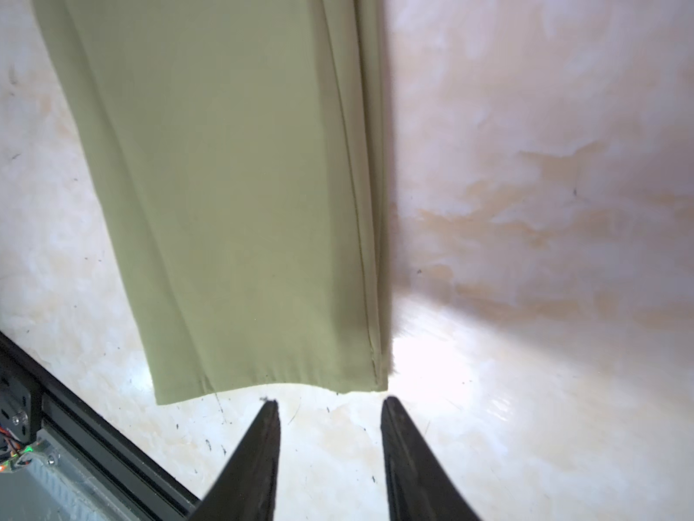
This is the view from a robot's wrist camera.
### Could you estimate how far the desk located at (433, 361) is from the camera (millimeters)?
Looks like 151 mm.

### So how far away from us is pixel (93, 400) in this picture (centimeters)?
Depth: 25.9 cm.

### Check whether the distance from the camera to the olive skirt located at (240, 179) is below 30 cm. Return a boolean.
True

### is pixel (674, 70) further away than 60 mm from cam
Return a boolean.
True

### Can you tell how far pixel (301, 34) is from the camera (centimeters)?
It's roughly 13.4 cm from the lens.

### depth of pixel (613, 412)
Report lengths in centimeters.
Around 13.2 cm.

